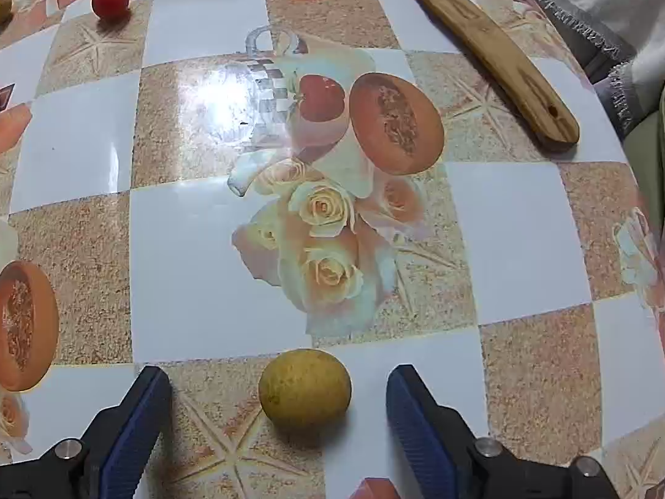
(1) If a banner gradually covered the image from the bottom up, which of the wooden spatula located at <464, 23> or the yellow-green lime located at <304, 390> would be hidden first?
A: the yellow-green lime
B: the wooden spatula
Solution: A: the yellow-green lime
(2) If the photo is revealed on screen with a downward wipe, which of the wooden spatula located at <464, 23> or the yellow-green lime located at <304, 390> shows up first?
A: the yellow-green lime
B: the wooden spatula
Solution: B: the wooden spatula
(3) From the camera's view, to catch the yellow-green lime located at <304, 390> before it topples sideways into the wooden spatula located at <464, 23>, put the support on its left or right side?
A: right
B: left
Solution: A: right
(4) If someone looks at a mirrored copy of this photo, which side, right or left, should they search for the wooden spatula located at <464, 23>?
A: right
B: left
Solution: B: left
